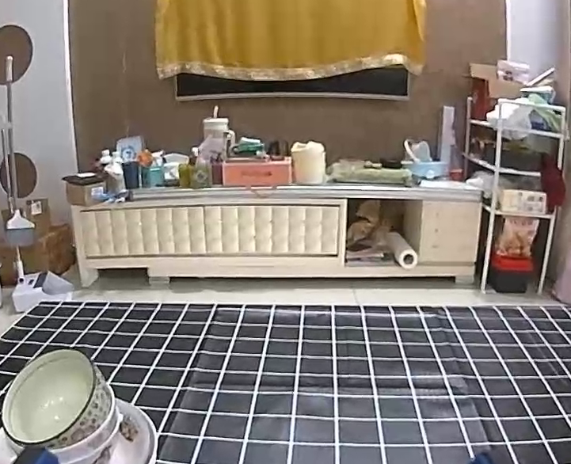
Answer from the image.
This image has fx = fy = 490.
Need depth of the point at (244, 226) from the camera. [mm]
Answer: 1910 mm
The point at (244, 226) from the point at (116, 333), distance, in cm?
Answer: 121.6 cm
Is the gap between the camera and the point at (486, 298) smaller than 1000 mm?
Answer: No
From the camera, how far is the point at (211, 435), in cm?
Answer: 48.6 cm
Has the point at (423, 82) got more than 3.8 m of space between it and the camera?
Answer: No
